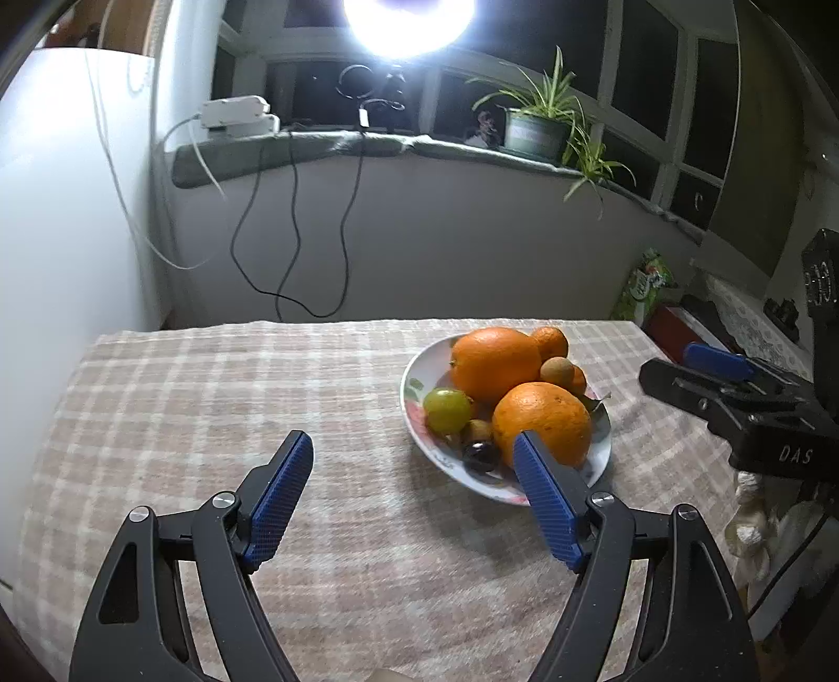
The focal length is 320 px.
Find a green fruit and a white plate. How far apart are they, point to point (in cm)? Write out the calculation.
Green fruit: at (447, 408), depth ~ 21.5 cm
White plate: at (426, 372), depth ~ 26.8 cm
Difference in the image plane ~ 2.4 cm
Depth difference = 26.8 - 21.5 = 5.3 cm
Distance = sqrt(difference in the image plane**2 + depth difference**2) = sqrt(2.4**2 + 5.3**2) = 5.8 cm
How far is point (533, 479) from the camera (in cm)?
9.5
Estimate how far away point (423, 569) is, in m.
0.163
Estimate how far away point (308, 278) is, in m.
0.581
